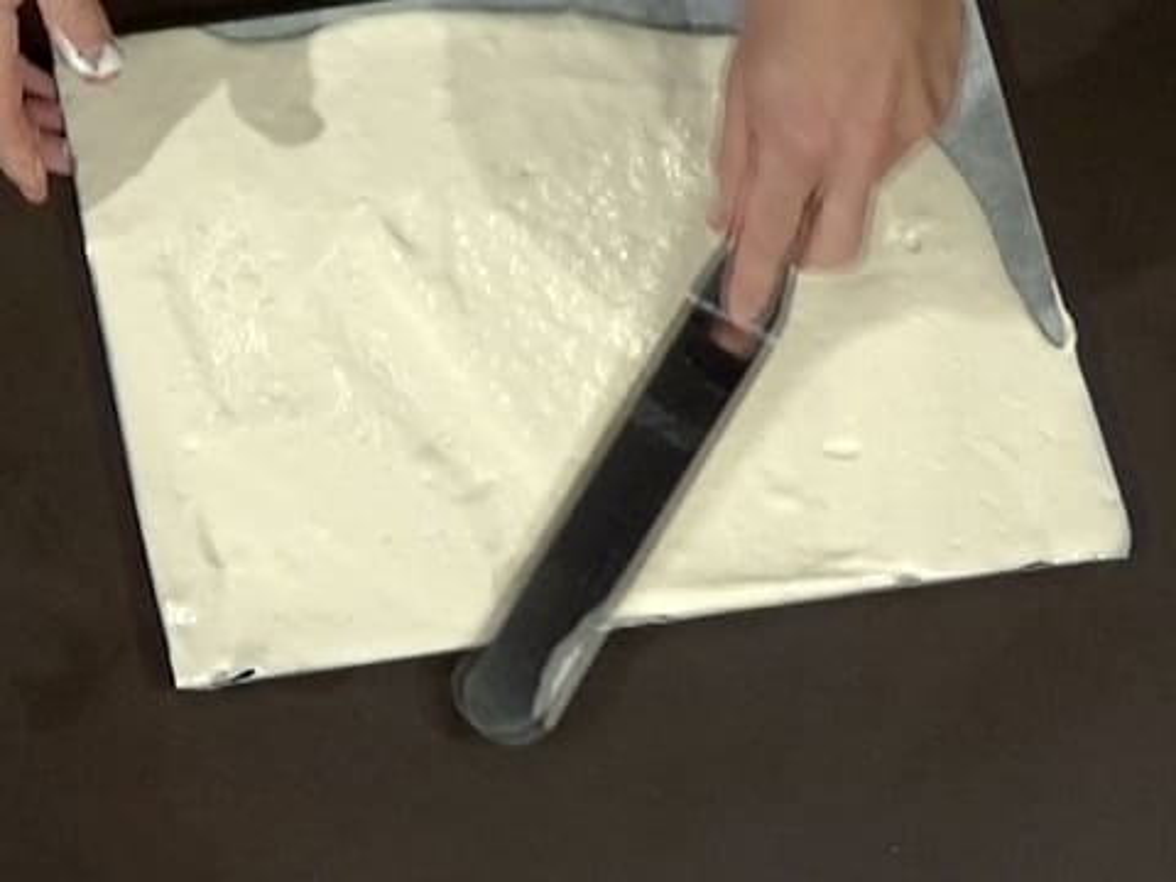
- the offset spatula aperture needed: 0.03 meters.
- depth to the offset spatula: 1.32 meters.
